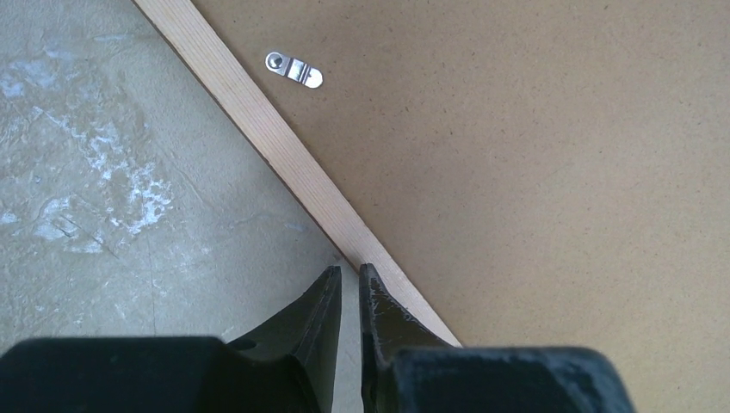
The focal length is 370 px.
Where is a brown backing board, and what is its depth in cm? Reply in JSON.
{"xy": [510, 125], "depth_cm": 17.8}
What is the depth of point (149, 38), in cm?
14.1
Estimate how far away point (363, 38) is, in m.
0.155
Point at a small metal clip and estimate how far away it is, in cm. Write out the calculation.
Location: (282, 64)
Edges: (266, 57), (322, 81)
Apparent span = sqrt((322 - 266)**2 + (81 - 57)**2) = 61 px
True span ~ 2.4 cm
Distance = focal length * true span / apparent span = 370 * 2.4 / 61 = 14.6 cm
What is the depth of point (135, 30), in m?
0.139
